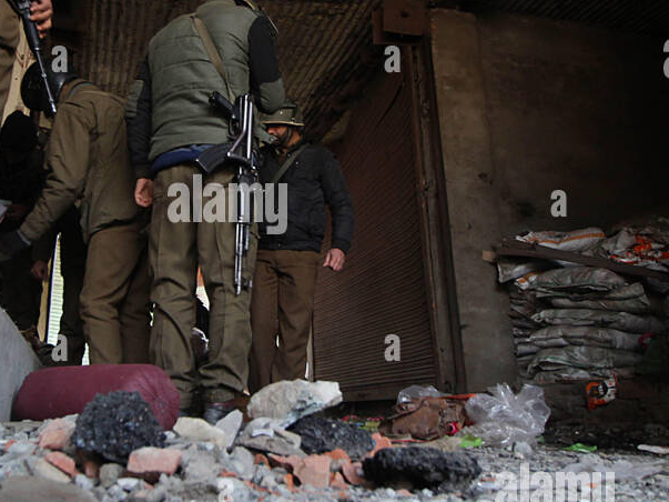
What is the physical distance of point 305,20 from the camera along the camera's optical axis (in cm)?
516

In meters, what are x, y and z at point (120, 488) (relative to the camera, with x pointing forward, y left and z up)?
(1.31, 0.46, -0.51)

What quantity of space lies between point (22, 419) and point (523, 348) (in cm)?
318

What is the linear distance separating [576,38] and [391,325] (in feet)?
8.60

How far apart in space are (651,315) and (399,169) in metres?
2.04

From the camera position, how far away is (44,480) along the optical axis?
118 centimetres

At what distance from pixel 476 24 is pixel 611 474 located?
3871 mm

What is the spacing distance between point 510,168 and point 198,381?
117 inches

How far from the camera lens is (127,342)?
3.28 metres

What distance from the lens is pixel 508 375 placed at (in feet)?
14.1

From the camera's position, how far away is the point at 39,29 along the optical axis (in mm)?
2680

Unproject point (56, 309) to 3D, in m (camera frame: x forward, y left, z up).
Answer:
(4.03, 1.87, -0.39)

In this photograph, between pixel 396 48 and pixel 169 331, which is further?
pixel 396 48

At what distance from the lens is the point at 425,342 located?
4650mm

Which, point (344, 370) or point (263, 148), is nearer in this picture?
point (263, 148)

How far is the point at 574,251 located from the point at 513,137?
1.08 meters

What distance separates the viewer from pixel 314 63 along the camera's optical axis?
5732 mm

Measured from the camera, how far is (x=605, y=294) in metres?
4.05

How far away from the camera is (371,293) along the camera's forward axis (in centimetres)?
562

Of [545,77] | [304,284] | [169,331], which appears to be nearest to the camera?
[169,331]

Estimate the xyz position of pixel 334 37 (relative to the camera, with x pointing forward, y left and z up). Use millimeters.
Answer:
(5410, 39, 1770)

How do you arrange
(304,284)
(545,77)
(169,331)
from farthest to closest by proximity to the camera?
(545,77), (304,284), (169,331)

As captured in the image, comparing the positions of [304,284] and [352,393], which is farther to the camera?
[352,393]
